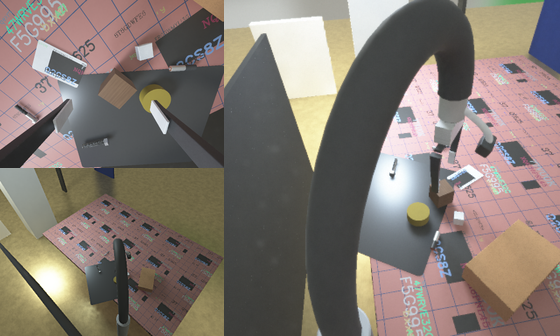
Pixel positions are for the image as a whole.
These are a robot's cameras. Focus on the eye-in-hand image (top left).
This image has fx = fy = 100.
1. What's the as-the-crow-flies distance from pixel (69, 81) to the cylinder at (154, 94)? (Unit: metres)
Around 0.160 m
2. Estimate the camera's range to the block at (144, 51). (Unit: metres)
Around 0.148 m
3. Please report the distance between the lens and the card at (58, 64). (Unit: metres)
Around 0.175 m
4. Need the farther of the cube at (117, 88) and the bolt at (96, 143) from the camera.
The bolt
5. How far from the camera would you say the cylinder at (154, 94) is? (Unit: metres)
Around 0.174 m
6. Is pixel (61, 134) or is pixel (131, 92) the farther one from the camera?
Pixel (61, 134)
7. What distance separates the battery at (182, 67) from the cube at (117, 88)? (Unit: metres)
Around 0.123 m
